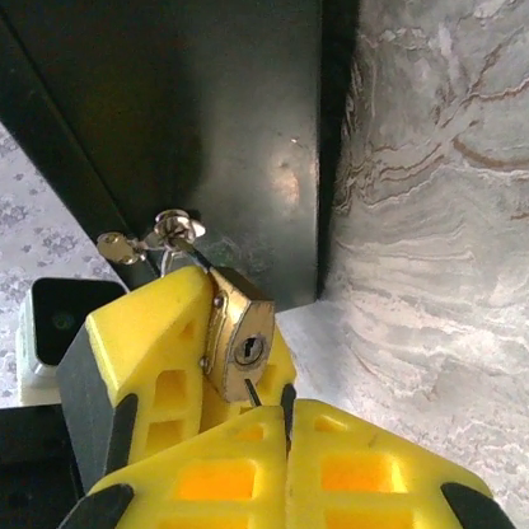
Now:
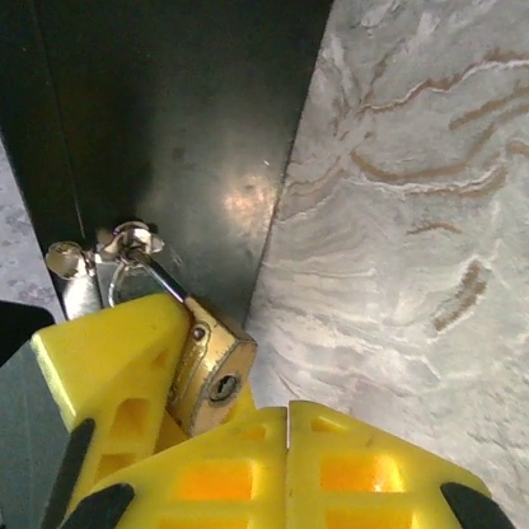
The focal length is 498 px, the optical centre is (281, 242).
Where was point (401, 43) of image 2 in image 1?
[518, 34]
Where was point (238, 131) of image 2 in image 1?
moved
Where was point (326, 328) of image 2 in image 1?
[412, 309]
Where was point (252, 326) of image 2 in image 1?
[326, 306]
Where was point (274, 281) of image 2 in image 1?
[356, 263]
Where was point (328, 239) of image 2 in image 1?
[421, 223]
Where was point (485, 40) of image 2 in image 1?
out of view
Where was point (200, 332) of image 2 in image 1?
moved
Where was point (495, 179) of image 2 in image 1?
out of view
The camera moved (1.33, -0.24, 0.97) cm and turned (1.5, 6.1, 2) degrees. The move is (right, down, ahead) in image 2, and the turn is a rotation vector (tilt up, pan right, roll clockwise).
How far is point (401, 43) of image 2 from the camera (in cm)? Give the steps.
Match in image 1: (518, 34)
Lens distortion: small
Corrected for the turn = (518, 34) rotated by (-1.5, -6.1, -2) degrees = (447, 51)
Disparity in x = 447 − 401 = 46 px
Pixels from centre = 447 − 281 = 166 px
Depth = (focal length × move right − pixels from centre × move ahead) / disparity = (498 × 1.33 − 166 × 0.97) / 46 = (662.34 − 161.02) / 46 = 501.32 / 46 = 10.9 cm
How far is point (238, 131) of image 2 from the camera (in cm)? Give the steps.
Match in image 1: it moved, so can't triangulate
Depth by eye ≈ 15.3 cm
